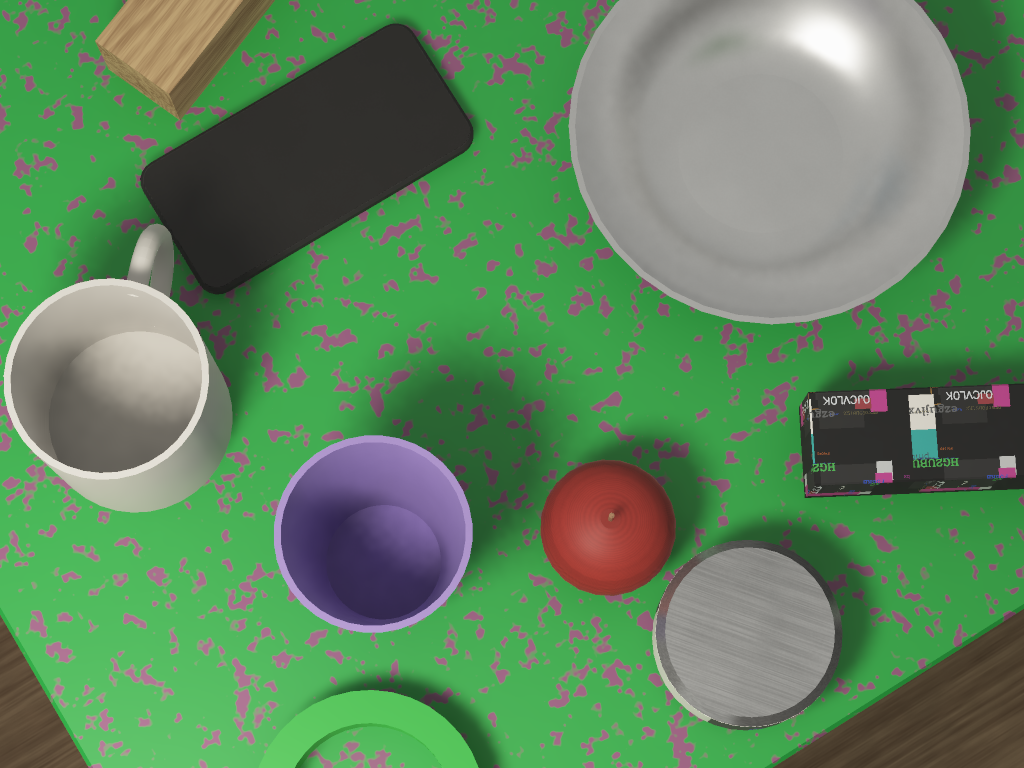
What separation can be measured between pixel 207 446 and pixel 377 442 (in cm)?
9.6

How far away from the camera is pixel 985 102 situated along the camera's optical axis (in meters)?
1.222

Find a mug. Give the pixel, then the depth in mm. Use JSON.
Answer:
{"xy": [120, 387], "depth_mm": 1188}

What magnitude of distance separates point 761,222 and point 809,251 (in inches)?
1.07

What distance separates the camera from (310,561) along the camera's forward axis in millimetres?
1135

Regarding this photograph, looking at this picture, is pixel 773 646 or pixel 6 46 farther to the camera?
pixel 6 46

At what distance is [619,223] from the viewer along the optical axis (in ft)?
3.866

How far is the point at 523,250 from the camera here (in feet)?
3.957

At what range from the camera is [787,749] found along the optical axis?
1160 millimetres

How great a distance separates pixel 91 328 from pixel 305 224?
0.374ft

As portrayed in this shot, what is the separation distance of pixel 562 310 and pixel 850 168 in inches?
6.13

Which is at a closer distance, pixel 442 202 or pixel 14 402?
pixel 14 402

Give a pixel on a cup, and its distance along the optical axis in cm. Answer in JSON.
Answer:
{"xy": [373, 534], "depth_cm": 117.5}

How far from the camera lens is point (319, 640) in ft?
3.836

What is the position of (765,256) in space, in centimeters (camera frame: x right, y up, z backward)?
(12.1, 6.1, -120.1)

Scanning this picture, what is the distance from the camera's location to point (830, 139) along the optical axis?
121.3 cm

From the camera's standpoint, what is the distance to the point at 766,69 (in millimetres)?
1220

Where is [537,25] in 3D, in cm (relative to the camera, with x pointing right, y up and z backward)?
(1.2, 17.6, -122.8)
